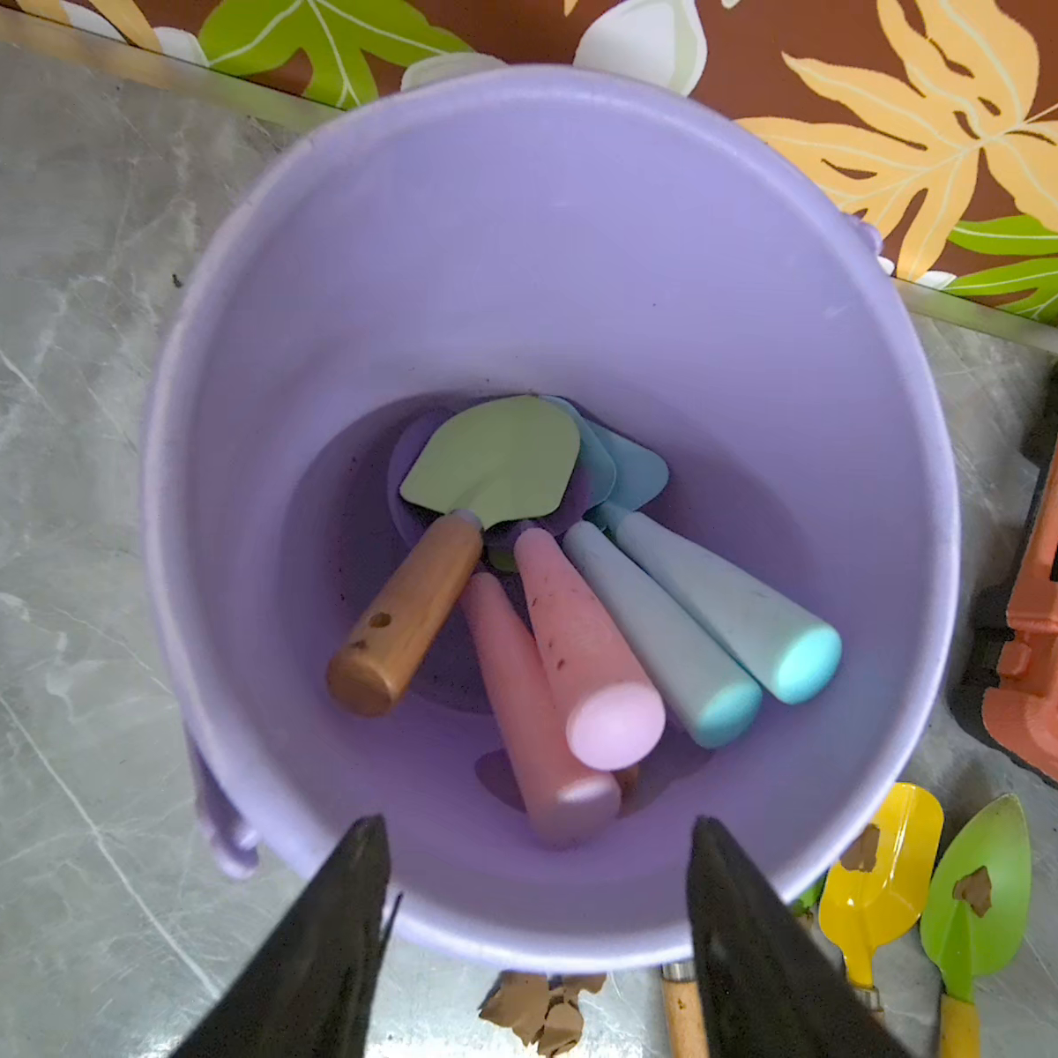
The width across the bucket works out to 20.3 cm.
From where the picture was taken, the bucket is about 14.3 cm away.
